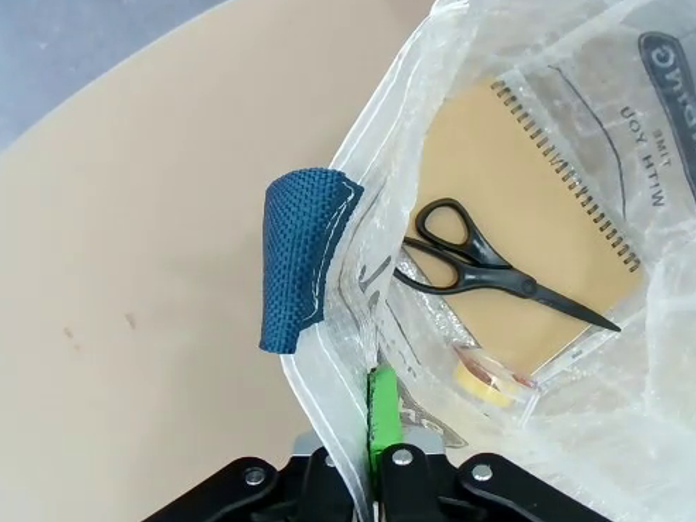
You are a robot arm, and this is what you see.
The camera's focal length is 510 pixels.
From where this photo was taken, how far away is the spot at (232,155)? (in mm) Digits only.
394

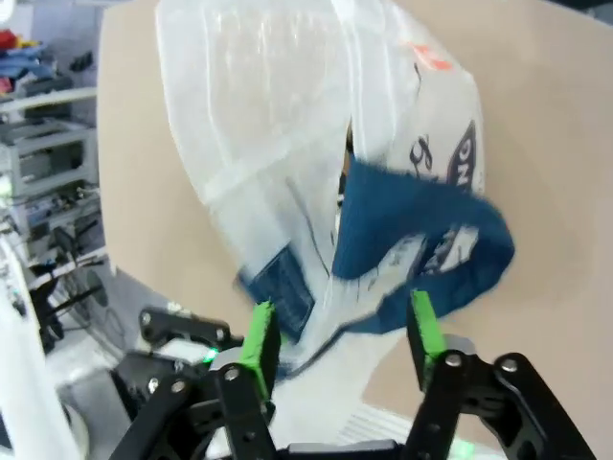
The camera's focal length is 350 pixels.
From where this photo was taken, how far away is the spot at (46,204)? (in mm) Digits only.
2030

